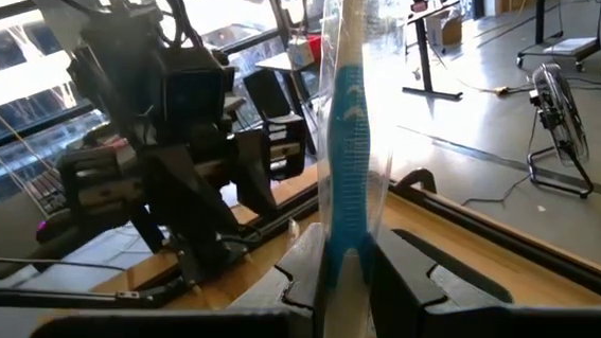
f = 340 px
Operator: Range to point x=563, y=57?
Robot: About 286.8 cm
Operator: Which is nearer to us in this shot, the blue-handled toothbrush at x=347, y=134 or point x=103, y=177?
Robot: The blue-handled toothbrush at x=347, y=134
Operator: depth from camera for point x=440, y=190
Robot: About 198.5 cm
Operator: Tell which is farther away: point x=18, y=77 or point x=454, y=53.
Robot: Point x=454, y=53
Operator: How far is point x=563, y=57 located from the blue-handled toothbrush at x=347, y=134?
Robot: About 371.1 cm
